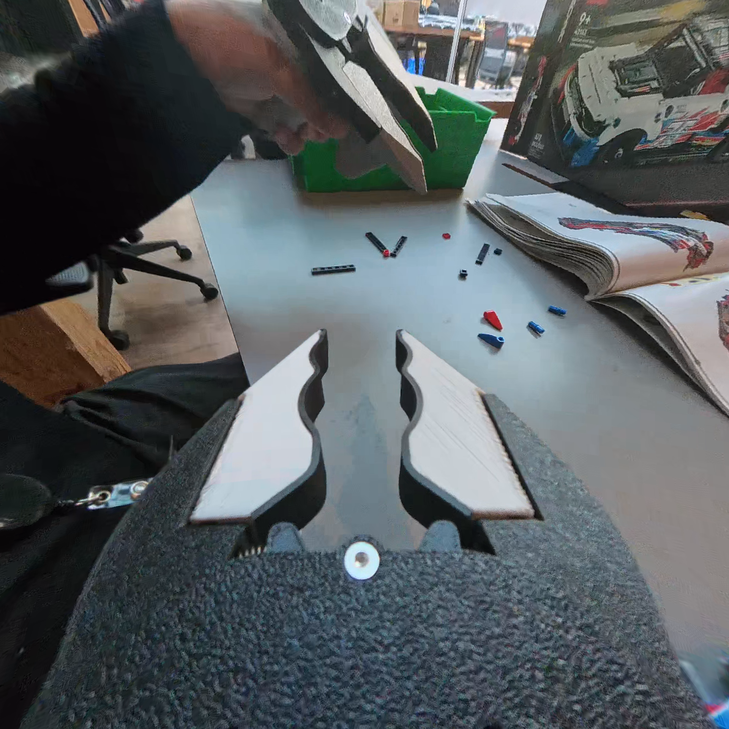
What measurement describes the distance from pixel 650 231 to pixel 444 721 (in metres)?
0.461

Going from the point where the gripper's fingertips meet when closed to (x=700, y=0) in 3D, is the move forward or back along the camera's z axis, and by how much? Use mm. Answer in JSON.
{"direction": "forward", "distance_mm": 230}

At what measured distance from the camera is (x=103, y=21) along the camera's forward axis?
8.387ft

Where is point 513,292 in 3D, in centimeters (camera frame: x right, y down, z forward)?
(15.7, -7.6, 32.3)

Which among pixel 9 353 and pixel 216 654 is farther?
pixel 9 353

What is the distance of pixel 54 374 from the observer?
73.1 centimetres

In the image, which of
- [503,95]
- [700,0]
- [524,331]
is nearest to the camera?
[524,331]

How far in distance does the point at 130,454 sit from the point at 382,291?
260 millimetres

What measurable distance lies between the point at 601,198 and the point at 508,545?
26.37 inches

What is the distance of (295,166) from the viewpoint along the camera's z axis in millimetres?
477

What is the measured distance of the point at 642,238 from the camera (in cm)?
31.2

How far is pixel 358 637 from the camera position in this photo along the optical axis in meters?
0.043

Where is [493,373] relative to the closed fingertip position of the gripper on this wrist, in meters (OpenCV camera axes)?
(0.105, 0.021, 0.096)

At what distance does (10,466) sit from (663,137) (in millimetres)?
792

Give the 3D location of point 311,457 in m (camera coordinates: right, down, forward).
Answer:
(-0.013, 0.023, 0.075)

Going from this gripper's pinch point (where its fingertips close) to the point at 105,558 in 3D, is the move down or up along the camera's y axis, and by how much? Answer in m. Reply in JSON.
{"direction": "down", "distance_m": 0.049}

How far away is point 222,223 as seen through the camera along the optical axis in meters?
0.385

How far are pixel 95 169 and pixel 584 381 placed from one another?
408 millimetres

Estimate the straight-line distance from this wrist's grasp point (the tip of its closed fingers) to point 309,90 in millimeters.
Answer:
180

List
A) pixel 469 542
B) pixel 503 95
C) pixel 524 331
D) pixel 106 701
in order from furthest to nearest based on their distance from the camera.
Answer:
1. pixel 503 95
2. pixel 524 331
3. pixel 469 542
4. pixel 106 701

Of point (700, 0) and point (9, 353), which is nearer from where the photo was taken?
point (700, 0)

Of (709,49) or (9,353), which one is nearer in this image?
(709,49)

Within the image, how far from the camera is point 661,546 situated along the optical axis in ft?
0.560

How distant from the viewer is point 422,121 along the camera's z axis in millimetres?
256

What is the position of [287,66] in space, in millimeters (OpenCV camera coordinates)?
(-49, -190, 196)

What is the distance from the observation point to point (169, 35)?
19.1 centimetres

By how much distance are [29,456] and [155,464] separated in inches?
3.21
